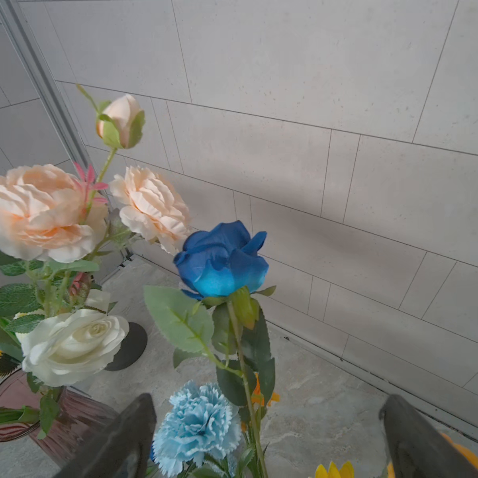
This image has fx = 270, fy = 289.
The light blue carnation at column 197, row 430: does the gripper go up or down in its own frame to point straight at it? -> down
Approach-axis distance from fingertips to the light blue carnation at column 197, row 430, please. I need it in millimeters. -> 58
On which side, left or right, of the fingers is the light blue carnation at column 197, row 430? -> left
